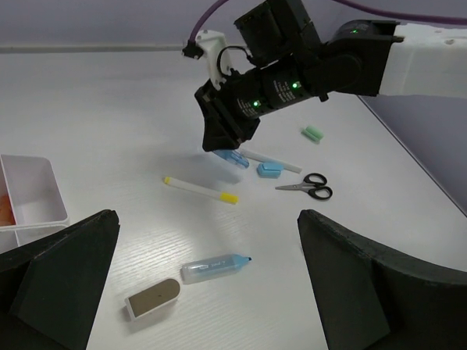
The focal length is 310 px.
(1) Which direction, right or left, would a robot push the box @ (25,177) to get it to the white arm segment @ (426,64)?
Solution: Right.
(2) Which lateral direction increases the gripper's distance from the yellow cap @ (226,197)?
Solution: Left.
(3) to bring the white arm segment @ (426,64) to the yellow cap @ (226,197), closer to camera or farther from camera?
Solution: Farther.
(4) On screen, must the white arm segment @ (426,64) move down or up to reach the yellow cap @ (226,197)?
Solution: Down.
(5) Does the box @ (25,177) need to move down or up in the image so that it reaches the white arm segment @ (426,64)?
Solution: Up.
